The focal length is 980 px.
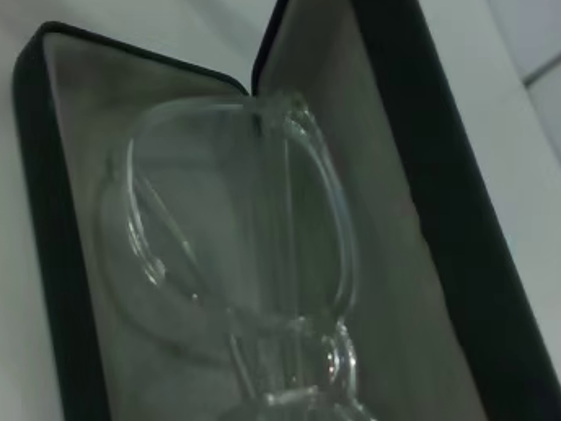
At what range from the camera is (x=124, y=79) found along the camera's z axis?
282 mm

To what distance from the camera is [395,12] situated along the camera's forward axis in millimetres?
246

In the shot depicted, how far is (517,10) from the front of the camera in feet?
1.500

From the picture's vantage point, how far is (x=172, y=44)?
31.3 centimetres

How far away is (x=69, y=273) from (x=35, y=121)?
44mm

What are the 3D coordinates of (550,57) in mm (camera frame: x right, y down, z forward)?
(117, -66, 444)

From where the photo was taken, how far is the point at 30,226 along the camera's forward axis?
24.3 centimetres

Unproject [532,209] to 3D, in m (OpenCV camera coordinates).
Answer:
(0.106, 0.000, 0.422)

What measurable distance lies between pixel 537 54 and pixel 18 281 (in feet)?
0.958

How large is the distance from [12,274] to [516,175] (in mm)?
256

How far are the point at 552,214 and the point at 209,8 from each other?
18.4cm

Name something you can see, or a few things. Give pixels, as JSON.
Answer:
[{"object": "glasses", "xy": [263, 364]}]

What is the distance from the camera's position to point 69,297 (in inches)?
9.12

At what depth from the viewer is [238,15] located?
347 millimetres

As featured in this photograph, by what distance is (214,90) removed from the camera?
1.011ft
